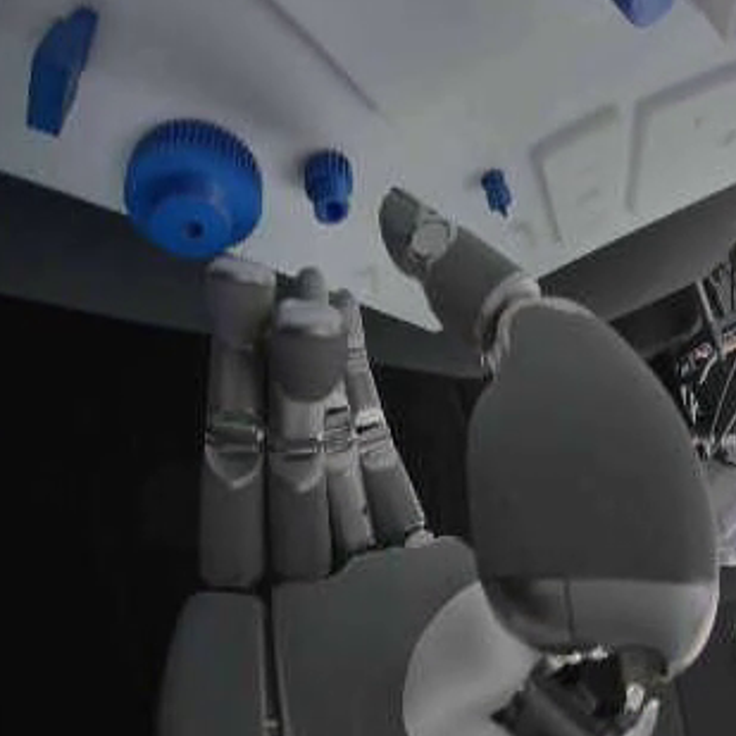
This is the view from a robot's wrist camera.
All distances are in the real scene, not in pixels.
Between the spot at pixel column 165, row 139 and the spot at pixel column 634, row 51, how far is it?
approx. 7.7 inches
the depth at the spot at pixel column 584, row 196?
approx. 6.5 inches
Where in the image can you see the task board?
column 470, row 51
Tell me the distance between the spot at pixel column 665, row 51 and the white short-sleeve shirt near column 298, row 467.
no white short-sleeve shirt visible
